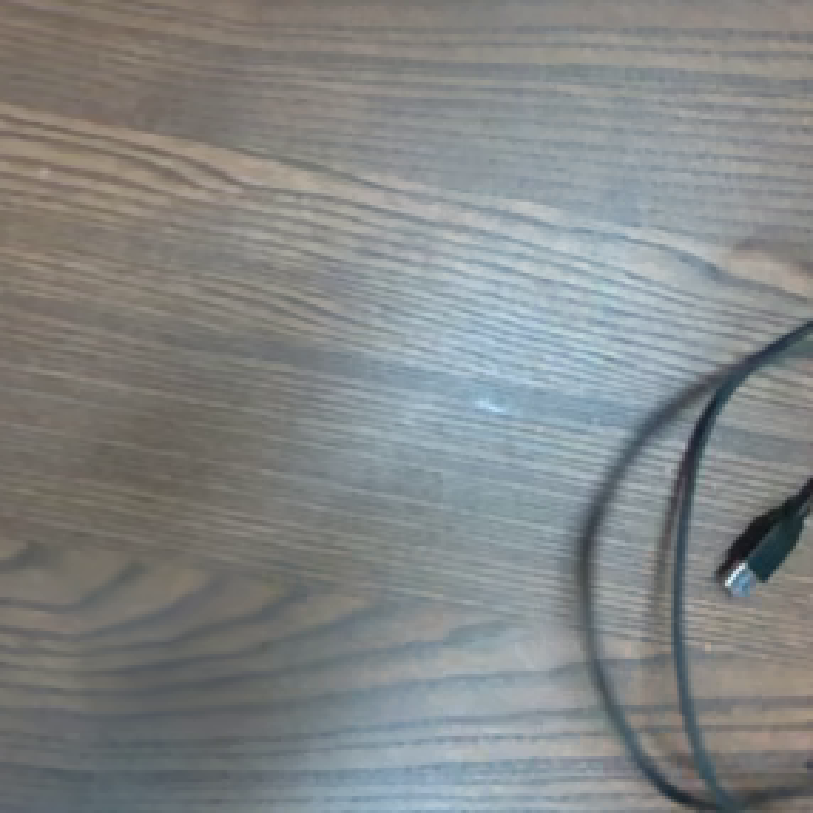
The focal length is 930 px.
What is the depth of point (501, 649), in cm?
36.0
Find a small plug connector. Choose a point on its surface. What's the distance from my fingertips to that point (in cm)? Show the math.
Where the fingertips would meet: at (437, 664), depth ≈ 9.5 cm
Small plug connector: at (763, 547), depth ≈ 37.1 cm
Ahead = object depth − fingertip depth = 37.1 − 9.5 = 27.6 cm
Right of the fingertips ≈ 12.8 cm
Down from the fingertips ≈ 5.1 cm
Distance = √(ahead² + right² + down²) = √(27.6² + 12.8² + 5.1²) = 30.8 cm
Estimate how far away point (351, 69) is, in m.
0.369
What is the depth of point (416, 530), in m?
0.359
